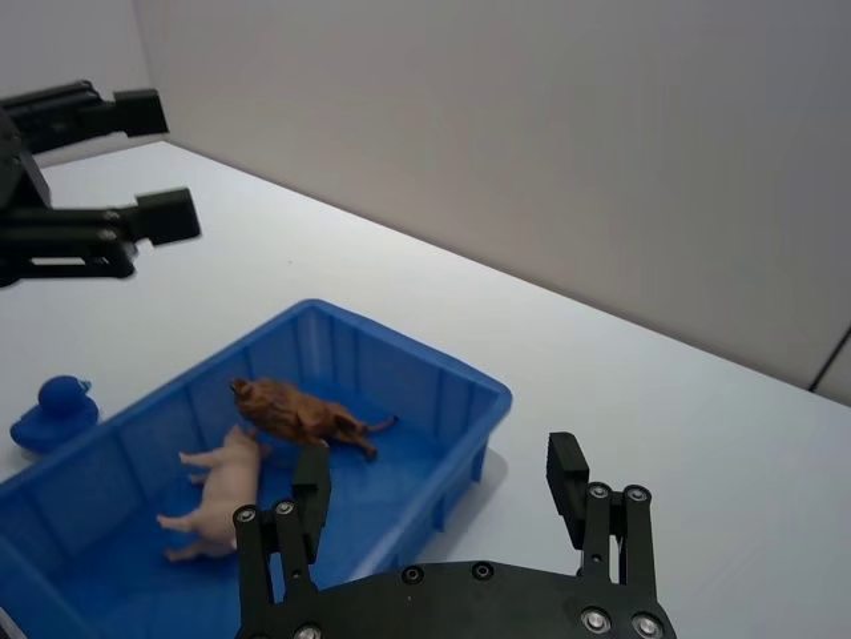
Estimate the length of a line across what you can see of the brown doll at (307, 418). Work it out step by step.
Real size ≈ 3.2 cm
Edge pixels: (299, 443), (315, 396)
Size in pixels = √((315 - 299)² + (443 - 396)²) = 50 px
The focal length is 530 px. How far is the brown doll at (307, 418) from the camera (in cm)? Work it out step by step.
Distance = focal length × real size / size in pixels = 530 × 3.2 / 50 = 33.9 cm
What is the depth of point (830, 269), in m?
0.416
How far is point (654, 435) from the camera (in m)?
0.404
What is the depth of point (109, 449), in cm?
29.2
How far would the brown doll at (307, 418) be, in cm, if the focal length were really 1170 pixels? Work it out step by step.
Distance = focal length × real size / size in pixels = 1170 × 3.2 / 50 = 74.9 cm
